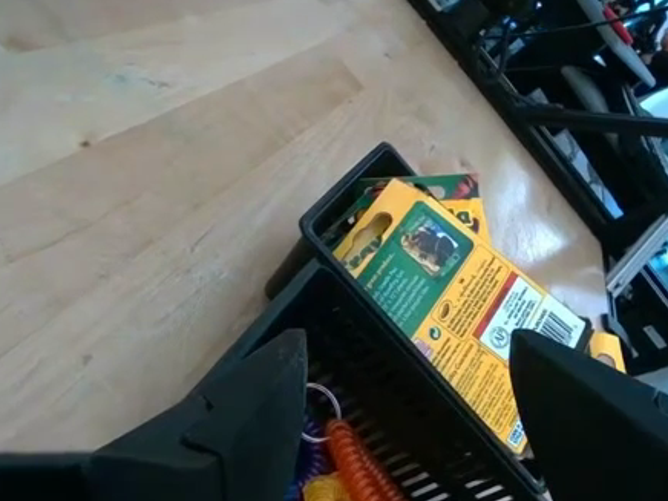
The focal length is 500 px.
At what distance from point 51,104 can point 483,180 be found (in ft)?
1.300

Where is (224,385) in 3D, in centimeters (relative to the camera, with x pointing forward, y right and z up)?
(7.8, -1.7, -2.1)

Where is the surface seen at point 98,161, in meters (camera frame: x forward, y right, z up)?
(0.212, -0.097, 0.037)

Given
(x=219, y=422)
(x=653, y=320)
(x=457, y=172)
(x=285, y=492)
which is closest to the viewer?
(x=219, y=422)

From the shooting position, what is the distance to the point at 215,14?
32.4cm

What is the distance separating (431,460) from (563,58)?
91.8 centimetres

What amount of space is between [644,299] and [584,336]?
1.962 ft

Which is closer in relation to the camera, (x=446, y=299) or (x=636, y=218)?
(x=446, y=299)

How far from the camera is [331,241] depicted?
0.224m

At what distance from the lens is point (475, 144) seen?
0.540 metres

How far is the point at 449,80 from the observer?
23.12 inches

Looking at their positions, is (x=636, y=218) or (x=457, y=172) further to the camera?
(x=636, y=218)

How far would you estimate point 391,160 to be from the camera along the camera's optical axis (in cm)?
27.1

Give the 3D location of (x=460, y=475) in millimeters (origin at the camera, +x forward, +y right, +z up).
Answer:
(200, 52, -93)

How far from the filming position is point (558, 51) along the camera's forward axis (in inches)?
35.65

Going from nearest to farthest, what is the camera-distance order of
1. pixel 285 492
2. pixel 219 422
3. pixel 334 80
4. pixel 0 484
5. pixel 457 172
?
pixel 0 484
pixel 219 422
pixel 285 492
pixel 334 80
pixel 457 172

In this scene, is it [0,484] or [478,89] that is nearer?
[0,484]

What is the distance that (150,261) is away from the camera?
0.205 meters

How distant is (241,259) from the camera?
237 mm

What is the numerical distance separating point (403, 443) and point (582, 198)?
1.940 feet

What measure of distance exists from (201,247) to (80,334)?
6.6 cm

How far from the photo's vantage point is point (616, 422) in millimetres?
66

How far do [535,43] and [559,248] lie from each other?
54.3cm
